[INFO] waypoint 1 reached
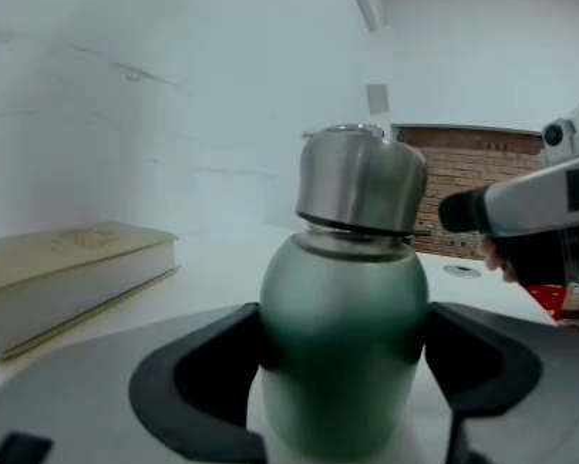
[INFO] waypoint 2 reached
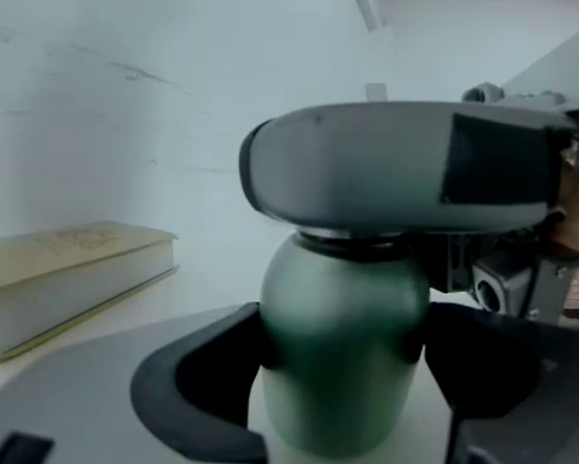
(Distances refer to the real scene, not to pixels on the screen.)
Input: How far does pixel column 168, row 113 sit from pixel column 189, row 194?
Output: Approx. 0.164 meters.
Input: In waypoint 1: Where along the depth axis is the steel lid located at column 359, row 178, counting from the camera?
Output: Approx. 0.078 meters.
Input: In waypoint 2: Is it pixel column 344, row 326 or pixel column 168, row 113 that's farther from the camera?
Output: Pixel column 168, row 113.
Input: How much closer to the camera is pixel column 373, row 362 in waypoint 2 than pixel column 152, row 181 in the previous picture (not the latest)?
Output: 0.290 meters.
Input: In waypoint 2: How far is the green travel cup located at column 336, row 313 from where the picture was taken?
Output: Approx. 0.083 meters.
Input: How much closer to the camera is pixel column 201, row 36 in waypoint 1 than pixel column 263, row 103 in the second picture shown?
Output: 0.205 meters.
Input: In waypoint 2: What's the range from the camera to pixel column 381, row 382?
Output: Approx. 0.089 meters.
